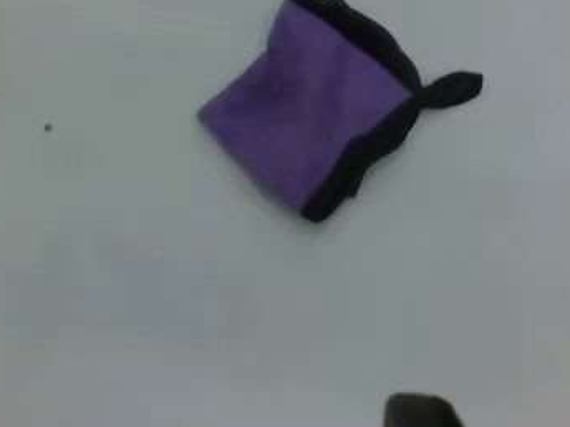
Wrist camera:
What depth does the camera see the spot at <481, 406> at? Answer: 19.6 in
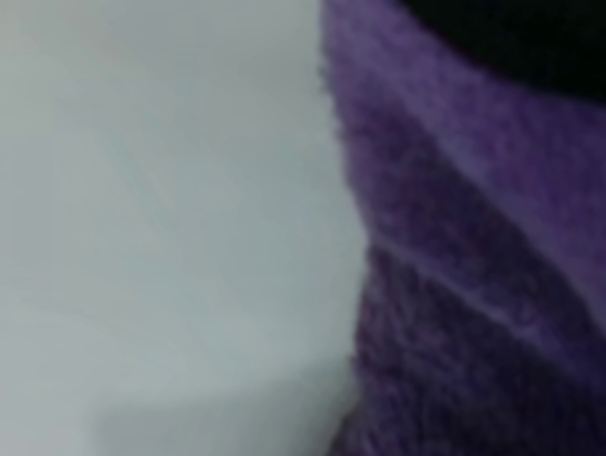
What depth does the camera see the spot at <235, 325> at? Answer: 5.0 in
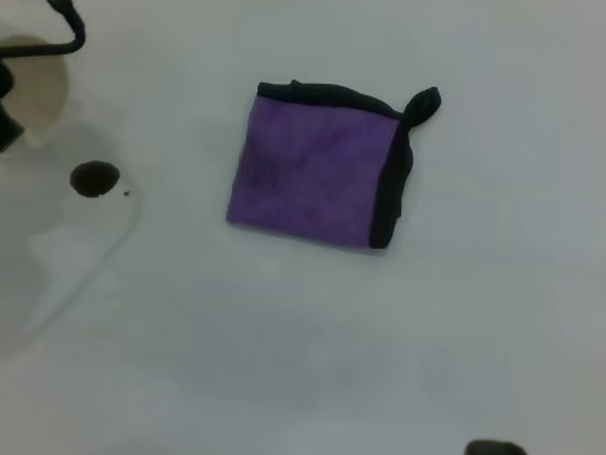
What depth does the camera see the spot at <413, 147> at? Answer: 23.8 in
